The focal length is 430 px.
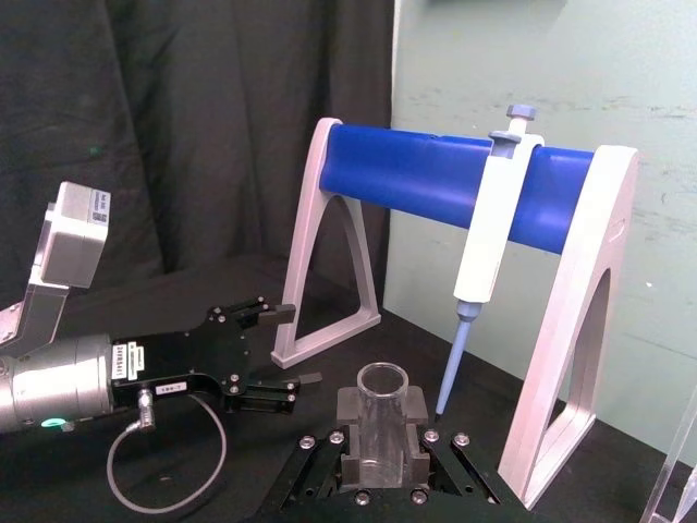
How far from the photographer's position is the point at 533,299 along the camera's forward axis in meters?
0.782

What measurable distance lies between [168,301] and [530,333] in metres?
0.644

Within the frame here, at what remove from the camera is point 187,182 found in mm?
726

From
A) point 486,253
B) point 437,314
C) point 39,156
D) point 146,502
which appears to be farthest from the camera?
point 437,314

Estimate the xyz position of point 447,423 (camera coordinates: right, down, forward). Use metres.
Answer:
(0.101, 0.163, 0.432)

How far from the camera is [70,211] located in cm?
21.0

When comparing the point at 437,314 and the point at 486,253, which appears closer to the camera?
the point at 486,253

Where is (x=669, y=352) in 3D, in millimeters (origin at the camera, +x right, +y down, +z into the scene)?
(484, 136, 639)

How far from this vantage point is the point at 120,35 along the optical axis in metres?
0.588

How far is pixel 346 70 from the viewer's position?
797mm

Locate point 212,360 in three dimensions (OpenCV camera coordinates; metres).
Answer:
(-0.102, 0.074, 0.325)

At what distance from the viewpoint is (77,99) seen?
1.882ft

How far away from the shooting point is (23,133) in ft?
1.812

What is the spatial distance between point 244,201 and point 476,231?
57.9cm

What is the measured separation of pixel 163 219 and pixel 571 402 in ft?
2.131

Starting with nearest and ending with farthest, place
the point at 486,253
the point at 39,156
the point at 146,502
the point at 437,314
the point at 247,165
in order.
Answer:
the point at 486,253 < the point at 146,502 < the point at 39,156 < the point at 247,165 < the point at 437,314

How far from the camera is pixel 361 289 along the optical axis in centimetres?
58.2

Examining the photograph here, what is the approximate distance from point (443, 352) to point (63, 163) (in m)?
0.577

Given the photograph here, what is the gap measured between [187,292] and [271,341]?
21.0 cm

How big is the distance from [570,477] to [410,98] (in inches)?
28.02

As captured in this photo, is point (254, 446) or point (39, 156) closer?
point (254, 446)

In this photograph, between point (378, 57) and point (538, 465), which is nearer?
point (538, 465)

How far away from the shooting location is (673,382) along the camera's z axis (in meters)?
0.648
